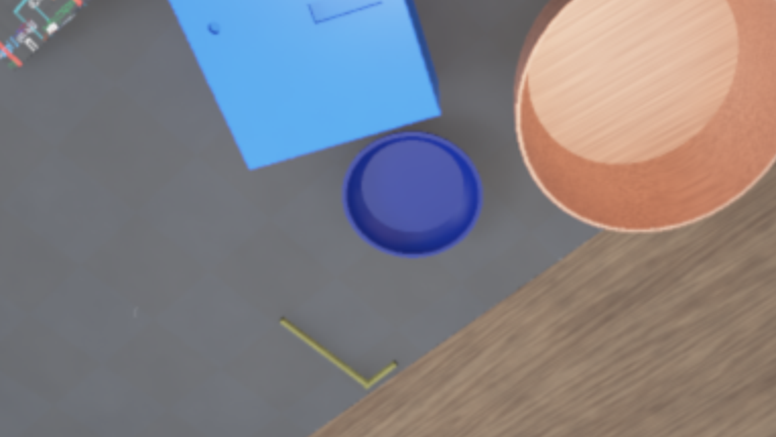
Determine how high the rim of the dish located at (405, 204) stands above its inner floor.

1.1 centimetres

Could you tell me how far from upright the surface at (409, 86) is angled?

90°

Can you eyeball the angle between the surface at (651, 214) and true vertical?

3°

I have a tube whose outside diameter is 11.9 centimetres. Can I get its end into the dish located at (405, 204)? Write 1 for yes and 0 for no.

0

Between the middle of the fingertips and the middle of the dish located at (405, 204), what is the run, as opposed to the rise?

10.1 centimetres

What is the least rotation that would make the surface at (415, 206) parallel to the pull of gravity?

90°

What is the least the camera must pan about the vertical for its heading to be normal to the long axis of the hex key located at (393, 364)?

45°

